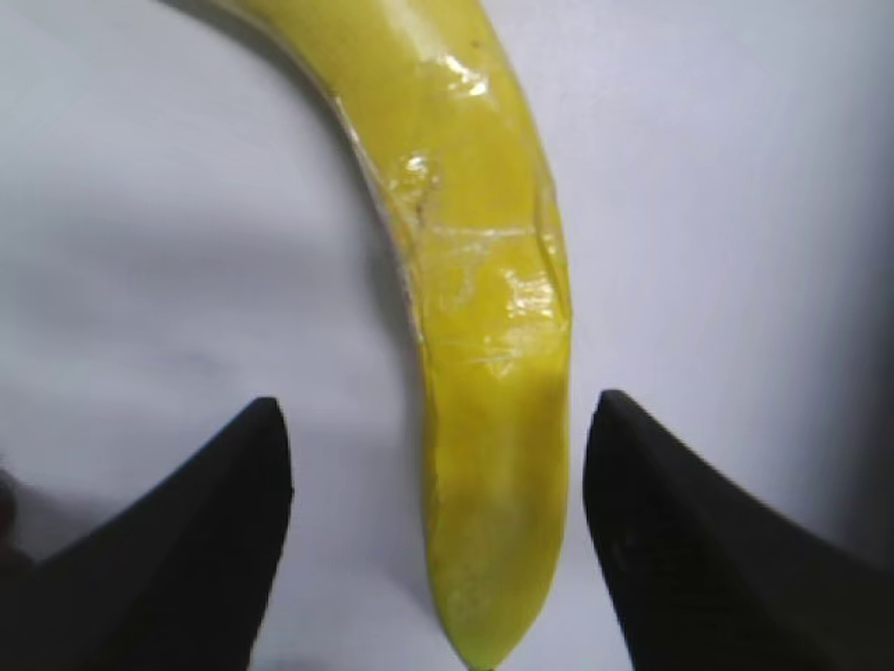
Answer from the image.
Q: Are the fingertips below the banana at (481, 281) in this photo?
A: Yes.
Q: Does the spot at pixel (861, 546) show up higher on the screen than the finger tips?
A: No.
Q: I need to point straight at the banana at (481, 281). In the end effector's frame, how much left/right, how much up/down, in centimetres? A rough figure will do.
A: It's 1 cm right and 3 cm up.
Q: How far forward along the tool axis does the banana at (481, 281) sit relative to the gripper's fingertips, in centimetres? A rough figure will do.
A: 1 cm in the pointing direction.
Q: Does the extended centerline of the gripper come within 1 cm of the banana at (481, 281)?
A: no
